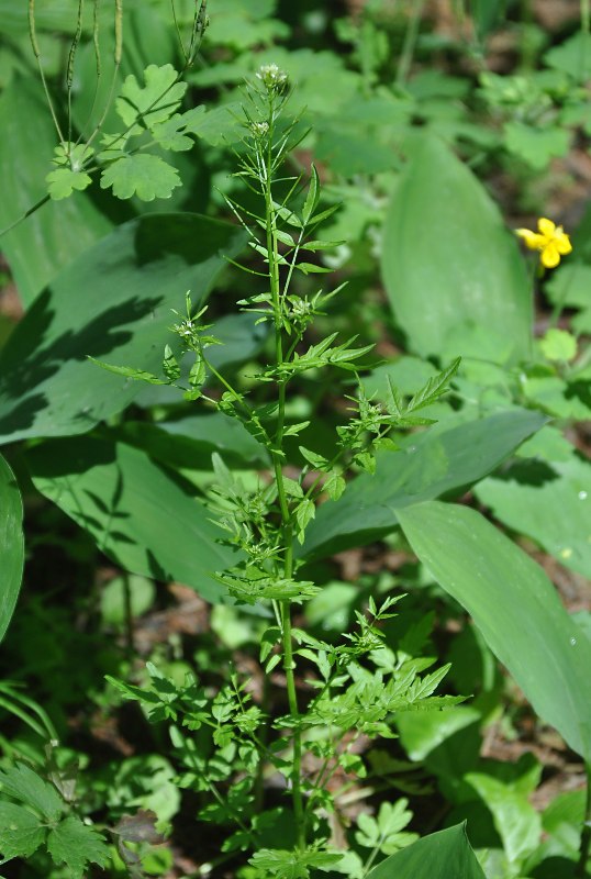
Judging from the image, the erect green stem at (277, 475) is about 317 millimetres long.
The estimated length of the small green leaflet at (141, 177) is 35 millimetres.
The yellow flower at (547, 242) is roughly 21 millimetres across.
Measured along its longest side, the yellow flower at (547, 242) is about 30 millimetres.
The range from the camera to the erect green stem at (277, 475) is 521 millimetres.
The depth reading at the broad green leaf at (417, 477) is 617 millimetres.
